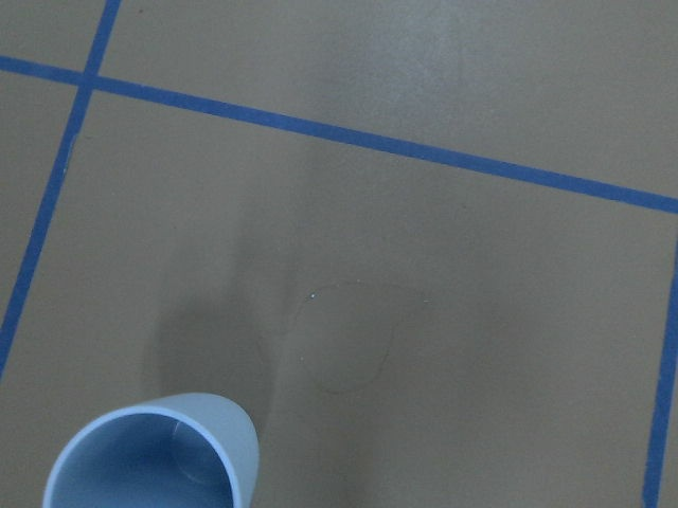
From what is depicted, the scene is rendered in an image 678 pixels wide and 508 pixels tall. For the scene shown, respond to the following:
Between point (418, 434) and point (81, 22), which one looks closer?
point (418, 434)

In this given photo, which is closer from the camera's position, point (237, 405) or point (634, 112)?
point (237, 405)

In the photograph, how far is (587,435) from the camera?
11.74 inches

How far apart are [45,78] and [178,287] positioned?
6.67 inches

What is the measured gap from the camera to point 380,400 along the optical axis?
0.301 m

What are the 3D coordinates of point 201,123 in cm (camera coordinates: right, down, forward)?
(-9.1, -8.5, 32.2)

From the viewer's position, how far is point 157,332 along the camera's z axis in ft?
1.004

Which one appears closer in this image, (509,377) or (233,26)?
(509,377)

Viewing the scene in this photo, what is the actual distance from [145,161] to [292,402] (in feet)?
0.597

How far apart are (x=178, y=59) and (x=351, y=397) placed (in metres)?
0.249

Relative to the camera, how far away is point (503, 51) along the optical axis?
32.8 cm

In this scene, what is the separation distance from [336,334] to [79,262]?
6.68 inches

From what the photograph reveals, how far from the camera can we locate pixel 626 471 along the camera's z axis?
295mm

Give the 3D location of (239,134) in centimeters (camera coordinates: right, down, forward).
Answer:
(-6.5, -7.7, 32.1)

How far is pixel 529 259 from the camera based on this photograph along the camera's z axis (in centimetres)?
31.1

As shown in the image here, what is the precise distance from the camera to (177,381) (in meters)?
0.302

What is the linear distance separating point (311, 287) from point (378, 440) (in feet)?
0.336

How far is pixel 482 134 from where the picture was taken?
321 mm

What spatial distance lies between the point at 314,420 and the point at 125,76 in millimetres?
257

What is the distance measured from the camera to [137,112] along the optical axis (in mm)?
324

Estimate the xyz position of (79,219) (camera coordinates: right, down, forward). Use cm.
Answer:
(-16.7, -2.1, 31.5)
